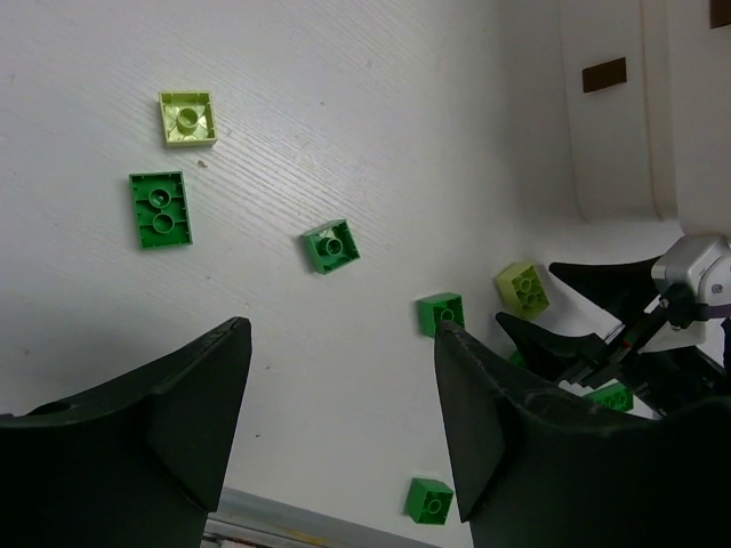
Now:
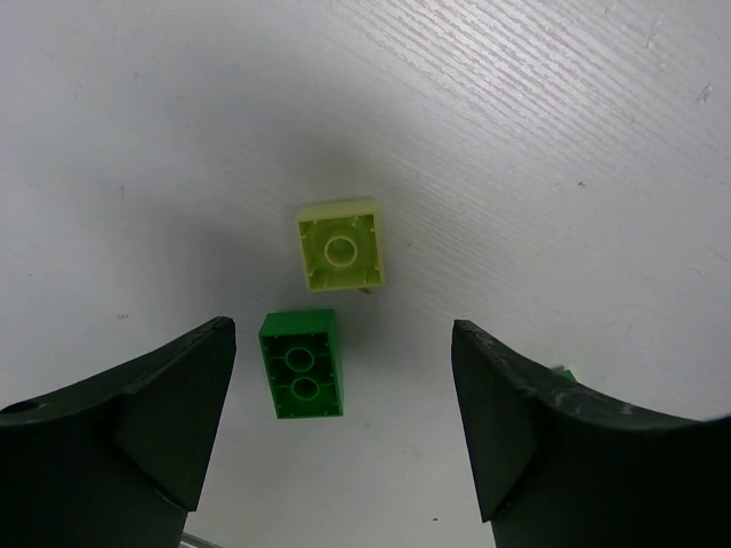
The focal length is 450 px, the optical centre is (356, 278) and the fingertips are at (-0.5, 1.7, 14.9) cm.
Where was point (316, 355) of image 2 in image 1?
[173, 195]
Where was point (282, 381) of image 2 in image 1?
[146, 216]
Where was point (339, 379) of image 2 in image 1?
[189, 217]
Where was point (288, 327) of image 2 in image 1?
[151, 171]
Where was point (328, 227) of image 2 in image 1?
[180, 100]
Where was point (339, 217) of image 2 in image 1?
[187, 93]
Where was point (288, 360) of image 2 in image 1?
[151, 197]
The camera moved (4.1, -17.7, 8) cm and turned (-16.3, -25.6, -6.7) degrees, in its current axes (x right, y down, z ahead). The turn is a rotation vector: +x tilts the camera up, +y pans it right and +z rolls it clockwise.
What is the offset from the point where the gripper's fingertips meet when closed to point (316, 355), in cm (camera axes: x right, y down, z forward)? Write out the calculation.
Match in image 1: (173, 195)
Lens distortion: small
Without the rotation = (173, 195) rotated by (16.3, 25.6, 6.7) degrees = (396, 51)
Parallax in y = 51 − 355 = -304 px
Pixels from centre = 51 − 278 = -227 px
Depth = (focal length × move down − pixels from centre × move ahead) ÷ parallax = (450 × (-17.7) − (-227) × 8) ÷ (-304) = (-7965 − (-1816)) ÷ (-304) = -6149 ÷ (-304) = 20.2 cm
Right of the camera = (x − centre x) × depth ÷ focal length = (316 − 356) × 20.2 ÷ 450 = -1.8 cm
Down from the camera = (y − centre y) × depth ÷ focal length = (355 − 278) × 20.2 ÷ 450 = 3.5 cm
Offset = (right, down, depth) − fingertips = (-1.8, 3.5, 20.2) − (-0.5, 1.7, 14.9) = (-1.3, 1.8, 5.3) cm
Between the fingers? no
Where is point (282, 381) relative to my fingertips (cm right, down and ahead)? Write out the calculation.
Match in image 1: (146, 216)
Lens distortion: small
Without the rotation = (146, 216) rotated by (16.3, 25.6, 6.7) degrees = (369, 75)
Parallax in y = 75 − 381 = -306 px
Pixels from centre = 75 − 278 = -203 px
Depth = (focal length × move down − pixels from centre × move ahead) ÷ parallax = (450 × (-17.7) − (-203) × 8) ÷ (-306) = (-7965 − (-1624)) ÷ (-306) = -6341 ÷ (-306) = 20.7 cm
Right of the camera = (x − centre x) × depth ÷ focal length = (282 − 356) × 20.7 ÷ 450 = -3.4 cm
Down from the camera = (y − centre y) × depth ÷ focal length = (381 − 278) × 20.7 ÷ 450 = 4.7 cm
Offset = (right, down, depth) − fingertips = (-3.4, 4.7, 20.7) − (-0.5, 1.7, 14.9) = (-2.9, 3.0, 5.8) cm
Between the fingers? no
